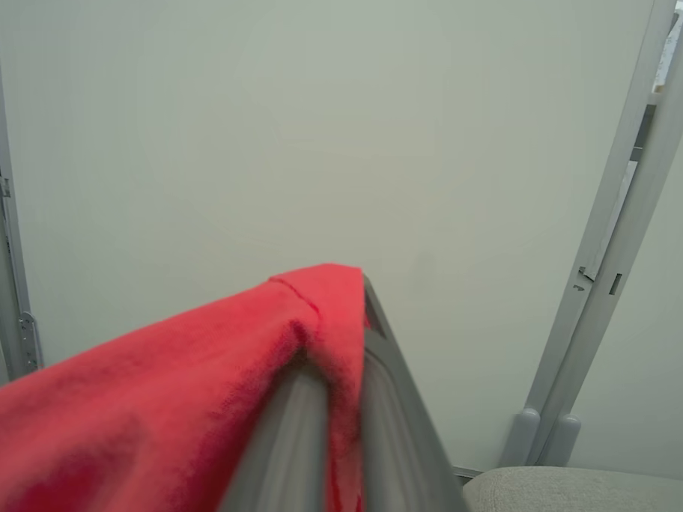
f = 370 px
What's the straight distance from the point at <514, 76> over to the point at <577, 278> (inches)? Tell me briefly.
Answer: roughly 12.6 inches
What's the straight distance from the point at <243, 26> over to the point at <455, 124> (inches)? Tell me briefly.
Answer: roughly 13.1 inches
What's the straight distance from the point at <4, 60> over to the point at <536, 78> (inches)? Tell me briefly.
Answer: roughly 32.2 inches
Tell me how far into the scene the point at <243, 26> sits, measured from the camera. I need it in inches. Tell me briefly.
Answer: Depth: 19.8 inches.
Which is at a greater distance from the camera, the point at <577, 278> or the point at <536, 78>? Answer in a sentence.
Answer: That's the point at <577, 278>.
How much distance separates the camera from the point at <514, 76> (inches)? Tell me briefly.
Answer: About 19.6 inches from the camera.
